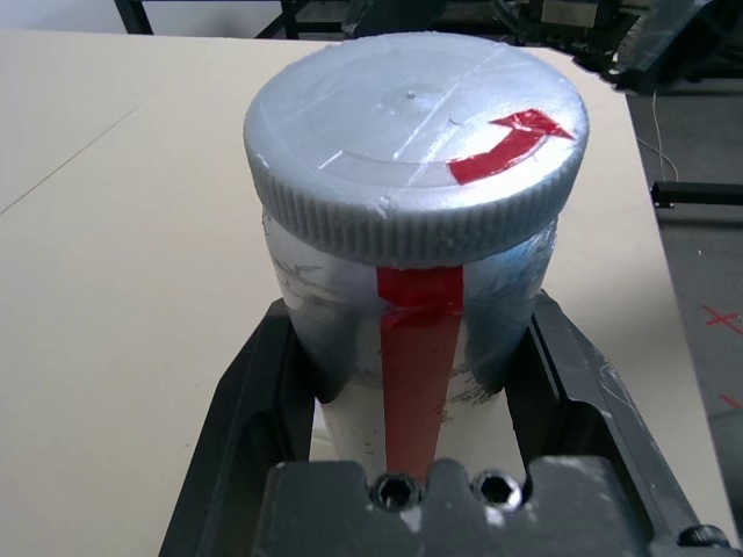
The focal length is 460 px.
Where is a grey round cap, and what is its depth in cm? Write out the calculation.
Position in the image: (406, 150)
Endpoints: (246, 150), (584, 150)
Apparent size = 584 - 246 = 338 px
True size ~ 4.6 cm
Depth = focal length * true size / apparent size = 460 * 4.6 / 338 = 6.3 cm
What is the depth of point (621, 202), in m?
0.38
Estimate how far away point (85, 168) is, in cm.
44.8
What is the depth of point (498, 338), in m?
0.08
